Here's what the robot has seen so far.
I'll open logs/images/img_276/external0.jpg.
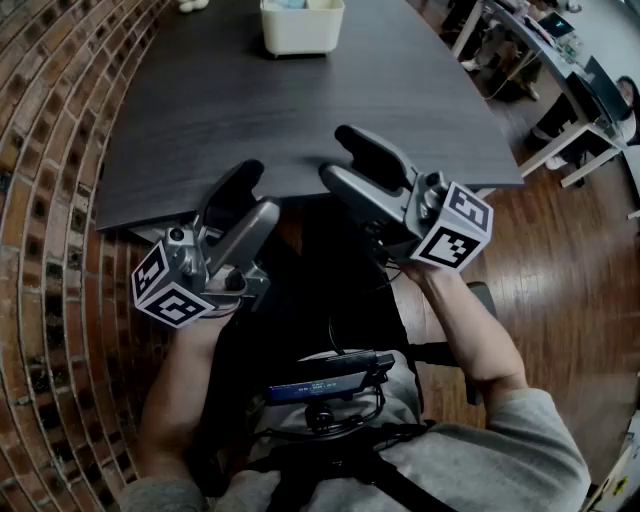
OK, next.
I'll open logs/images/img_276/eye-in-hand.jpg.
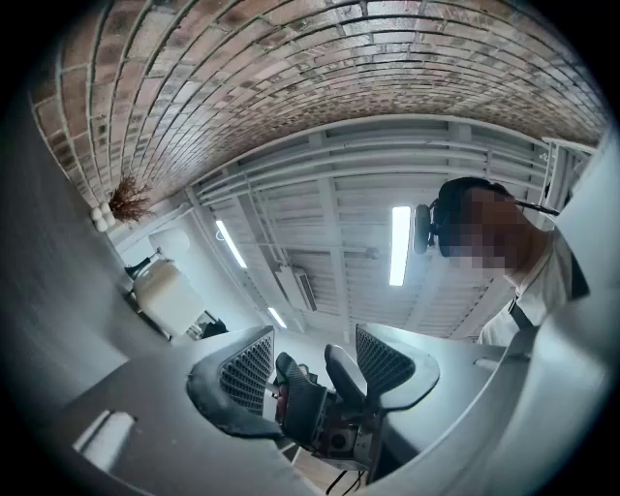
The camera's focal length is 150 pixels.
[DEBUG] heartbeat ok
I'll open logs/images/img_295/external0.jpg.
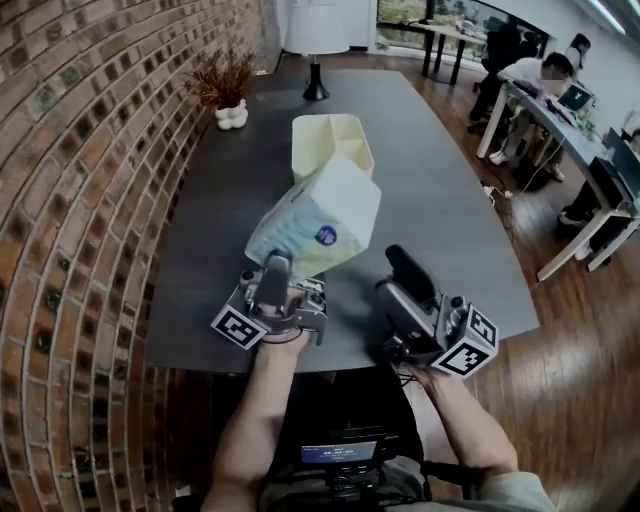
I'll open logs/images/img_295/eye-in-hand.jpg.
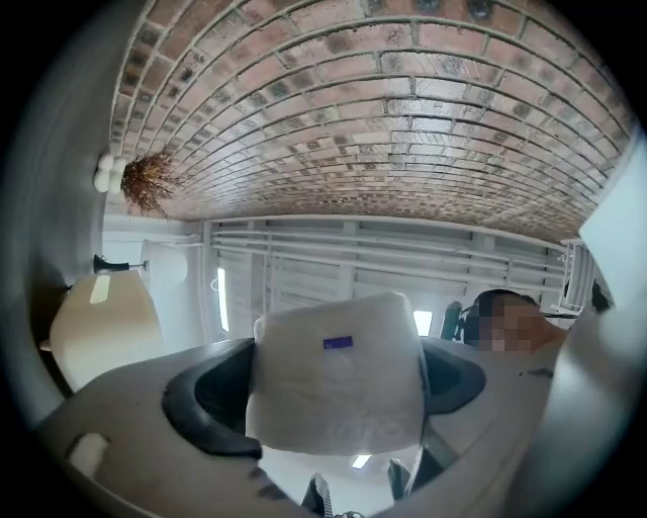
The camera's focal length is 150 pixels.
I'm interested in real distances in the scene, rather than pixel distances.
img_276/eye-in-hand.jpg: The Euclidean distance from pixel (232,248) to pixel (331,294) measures 7.8 ft.
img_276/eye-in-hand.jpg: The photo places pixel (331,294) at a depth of 10.7 ft.
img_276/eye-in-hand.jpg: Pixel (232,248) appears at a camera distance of 9.0 ft.
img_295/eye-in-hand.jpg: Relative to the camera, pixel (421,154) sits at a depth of 1.3 ft.
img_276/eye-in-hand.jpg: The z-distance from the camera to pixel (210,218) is 9.9 ft.
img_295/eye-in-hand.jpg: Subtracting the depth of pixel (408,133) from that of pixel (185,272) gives 7.5 ft.
